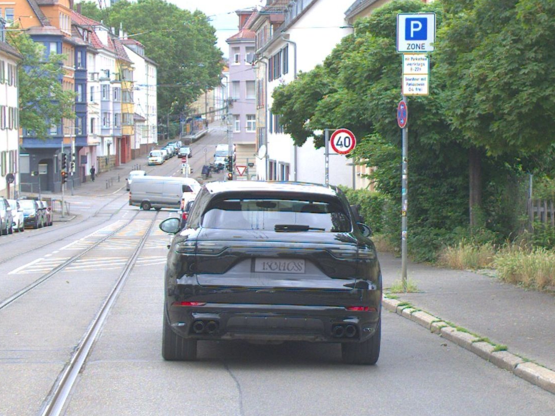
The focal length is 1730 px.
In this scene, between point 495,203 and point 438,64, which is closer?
point 438,64

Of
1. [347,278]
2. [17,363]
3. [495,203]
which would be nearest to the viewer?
[347,278]

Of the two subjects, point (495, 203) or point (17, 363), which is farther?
point (495, 203)

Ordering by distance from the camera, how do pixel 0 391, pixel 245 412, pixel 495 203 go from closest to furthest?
pixel 245 412
pixel 0 391
pixel 495 203

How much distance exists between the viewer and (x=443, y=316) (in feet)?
70.7

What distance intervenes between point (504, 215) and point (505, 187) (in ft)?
1.89

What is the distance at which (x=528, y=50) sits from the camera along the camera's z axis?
2193 cm

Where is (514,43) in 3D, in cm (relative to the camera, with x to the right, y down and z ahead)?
(304, -209, 2216)

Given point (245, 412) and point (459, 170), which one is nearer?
point (245, 412)

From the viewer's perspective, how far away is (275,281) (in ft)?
47.8

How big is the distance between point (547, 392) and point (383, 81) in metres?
20.1

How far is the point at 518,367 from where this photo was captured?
52.7 ft

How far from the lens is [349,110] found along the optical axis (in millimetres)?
40527

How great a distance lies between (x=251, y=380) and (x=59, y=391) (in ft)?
5.79

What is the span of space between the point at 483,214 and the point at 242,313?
20.3m

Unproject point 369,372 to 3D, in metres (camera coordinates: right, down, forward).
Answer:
(0.81, 1.45, 15.34)

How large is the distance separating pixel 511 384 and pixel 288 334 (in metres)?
1.96

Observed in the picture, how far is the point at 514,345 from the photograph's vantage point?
17535 millimetres

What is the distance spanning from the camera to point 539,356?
53.7 ft

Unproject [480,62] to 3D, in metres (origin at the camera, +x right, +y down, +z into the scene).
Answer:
(2.76, -1.96, 23.50)

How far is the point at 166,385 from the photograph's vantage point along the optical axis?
13.8m

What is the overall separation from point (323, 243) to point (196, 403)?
7.99 feet

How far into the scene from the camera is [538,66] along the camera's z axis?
72.0 feet
